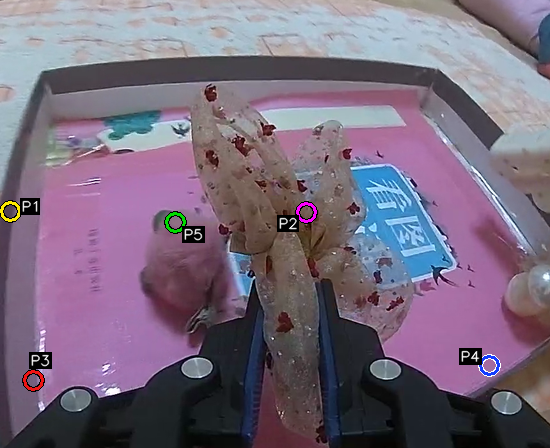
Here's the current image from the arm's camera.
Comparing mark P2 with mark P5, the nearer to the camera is mark P2.
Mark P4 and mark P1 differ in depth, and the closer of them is mark P1.
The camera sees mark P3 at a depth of 0.12 metres.
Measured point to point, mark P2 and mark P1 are 0.13 metres apart.
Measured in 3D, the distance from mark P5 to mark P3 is 0.09 metres.
